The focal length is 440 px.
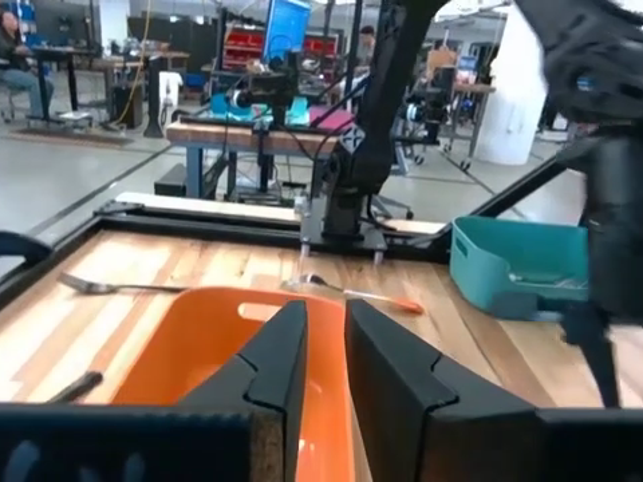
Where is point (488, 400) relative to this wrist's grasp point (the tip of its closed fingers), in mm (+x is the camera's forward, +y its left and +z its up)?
(-49, -21, -2)

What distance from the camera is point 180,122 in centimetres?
162.9

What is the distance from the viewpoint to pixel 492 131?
15.953 feet

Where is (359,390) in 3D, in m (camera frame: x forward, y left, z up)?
(0.090, -0.008, -0.031)

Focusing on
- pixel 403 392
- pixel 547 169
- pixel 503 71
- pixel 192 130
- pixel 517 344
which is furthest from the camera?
pixel 503 71

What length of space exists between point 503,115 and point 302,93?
3.46 metres

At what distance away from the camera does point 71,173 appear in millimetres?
3674

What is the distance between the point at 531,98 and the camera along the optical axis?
15.198ft

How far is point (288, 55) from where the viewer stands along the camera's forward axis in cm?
164.7

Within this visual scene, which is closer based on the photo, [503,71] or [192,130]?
[192,130]

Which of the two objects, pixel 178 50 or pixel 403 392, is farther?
pixel 178 50

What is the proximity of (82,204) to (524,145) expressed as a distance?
4.38 metres

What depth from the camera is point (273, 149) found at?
1.63 m

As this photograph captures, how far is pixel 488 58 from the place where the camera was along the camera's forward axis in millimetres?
4754

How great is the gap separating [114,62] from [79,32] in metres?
0.46

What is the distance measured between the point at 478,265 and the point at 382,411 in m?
0.47

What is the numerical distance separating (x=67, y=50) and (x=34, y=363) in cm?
551.8

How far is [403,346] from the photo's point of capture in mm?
78

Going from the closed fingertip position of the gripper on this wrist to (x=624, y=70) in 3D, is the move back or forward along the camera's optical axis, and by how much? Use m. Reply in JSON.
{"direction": "forward", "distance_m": 0.189}

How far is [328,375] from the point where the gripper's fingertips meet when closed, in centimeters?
25.0

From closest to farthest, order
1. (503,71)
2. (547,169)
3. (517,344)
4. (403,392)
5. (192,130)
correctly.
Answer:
1. (403,392)
2. (517,344)
3. (547,169)
4. (192,130)
5. (503,71)

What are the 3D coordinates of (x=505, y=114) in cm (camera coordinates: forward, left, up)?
(475.6, -194.8, 134.6)

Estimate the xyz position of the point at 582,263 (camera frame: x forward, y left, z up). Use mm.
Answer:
(622, -358, -31)

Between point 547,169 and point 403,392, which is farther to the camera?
point 547,169

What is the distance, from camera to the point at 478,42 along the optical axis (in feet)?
15.43

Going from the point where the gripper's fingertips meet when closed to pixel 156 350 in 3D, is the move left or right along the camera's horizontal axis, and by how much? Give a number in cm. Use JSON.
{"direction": "left", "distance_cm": 12.1}

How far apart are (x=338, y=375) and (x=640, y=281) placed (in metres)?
0.20
